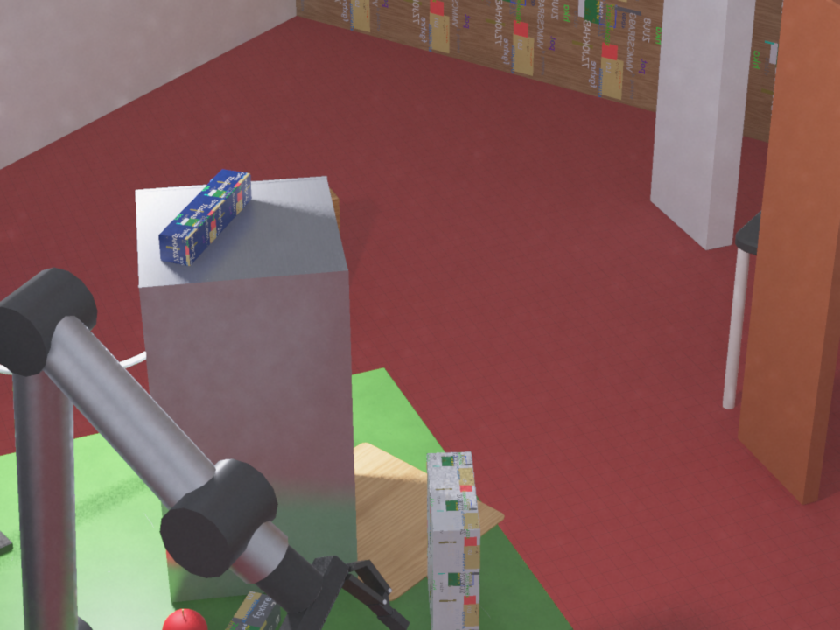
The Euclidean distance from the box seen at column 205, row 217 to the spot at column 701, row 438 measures 7ft.
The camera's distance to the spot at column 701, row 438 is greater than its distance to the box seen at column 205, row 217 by 6ft.
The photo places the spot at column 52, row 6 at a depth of 18ft.
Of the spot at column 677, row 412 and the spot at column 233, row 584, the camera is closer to the spot at column 233, row 584.
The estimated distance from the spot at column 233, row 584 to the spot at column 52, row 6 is 11ft.
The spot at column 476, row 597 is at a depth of 8ft.
